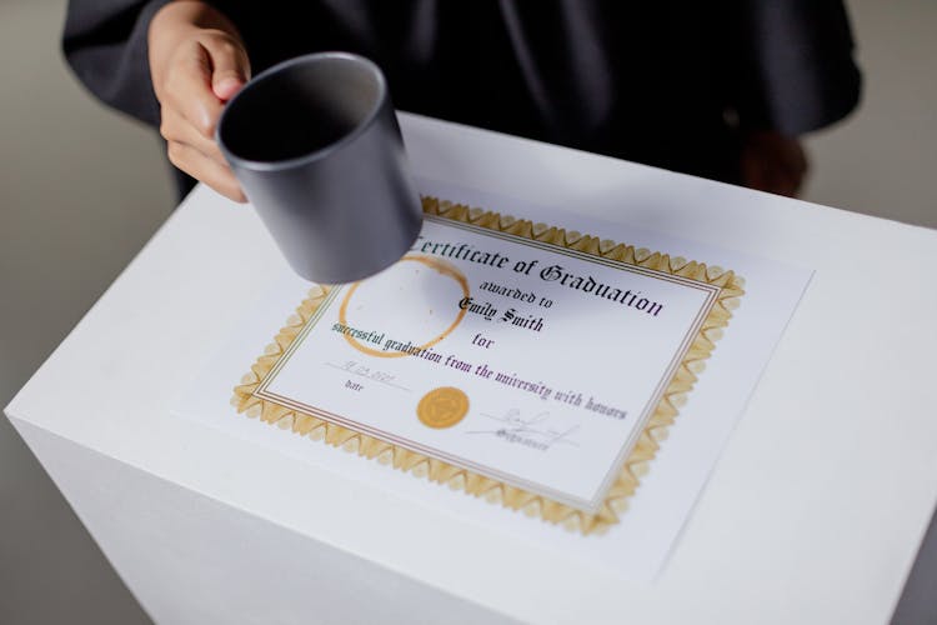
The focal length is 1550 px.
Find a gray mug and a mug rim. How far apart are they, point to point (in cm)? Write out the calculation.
Gray mug: at (324, 165), depth: about 67.9 cm
Mug rim: at (320, 150), depth: about 70.0 cm
Difference across the image: about 1.0 cm
Depth difference = 70.0 - 67.9 = 2.1 cm
Straight-line distance = sqrt(difference across the image^2 + depth difference^2) = sqrt(1.0^2 + 2.1^2) = 2.3 cm
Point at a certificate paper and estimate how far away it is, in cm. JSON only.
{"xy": [510, 373], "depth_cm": 76.9}
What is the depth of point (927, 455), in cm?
71.8
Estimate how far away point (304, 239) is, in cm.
71.7
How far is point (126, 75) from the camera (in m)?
0.973
